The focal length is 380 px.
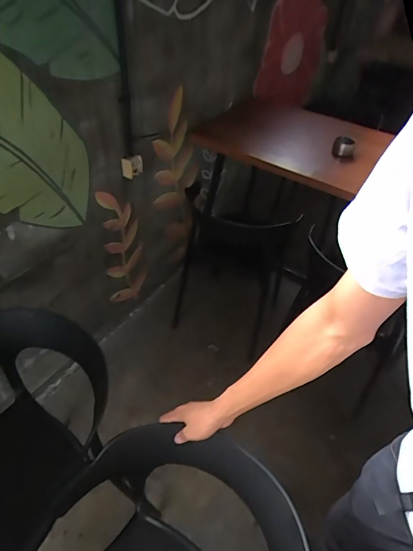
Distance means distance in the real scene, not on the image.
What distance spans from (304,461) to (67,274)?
42.03 inches

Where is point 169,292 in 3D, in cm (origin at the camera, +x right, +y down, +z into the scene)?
(-19.2, 8.7, 197.3)

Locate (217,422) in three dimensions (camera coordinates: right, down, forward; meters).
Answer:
(0.018, 0.245, 0.633)

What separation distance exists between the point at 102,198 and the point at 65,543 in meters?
1.085

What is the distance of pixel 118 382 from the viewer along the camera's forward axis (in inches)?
63.15

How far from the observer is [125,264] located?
1.651 m

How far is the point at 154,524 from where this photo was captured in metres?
0.819

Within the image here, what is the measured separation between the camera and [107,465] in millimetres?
694

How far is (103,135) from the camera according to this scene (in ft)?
3.909

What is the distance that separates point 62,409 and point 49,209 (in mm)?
765

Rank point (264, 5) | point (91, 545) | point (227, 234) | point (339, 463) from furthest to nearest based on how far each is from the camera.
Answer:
point (264, 5), point (227, 234), point (339, 463), point (91, 545)

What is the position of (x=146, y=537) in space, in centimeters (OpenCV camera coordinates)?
(-12.6, 54.7, 79.2)

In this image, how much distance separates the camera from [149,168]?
1529 millimetres

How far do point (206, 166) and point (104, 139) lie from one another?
0.820 metres

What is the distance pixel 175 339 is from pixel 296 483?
75.6 cm

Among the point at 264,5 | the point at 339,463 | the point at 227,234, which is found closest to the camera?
the point at 339,463

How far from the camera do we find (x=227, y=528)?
1.208m

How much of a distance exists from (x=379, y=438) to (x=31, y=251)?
1354mm

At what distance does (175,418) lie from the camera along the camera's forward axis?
0.691m

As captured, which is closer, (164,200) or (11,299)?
(11,299)

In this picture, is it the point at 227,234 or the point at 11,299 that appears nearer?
the point at 11,299

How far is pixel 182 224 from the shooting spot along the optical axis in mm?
1961

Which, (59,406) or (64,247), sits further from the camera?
(59,406)
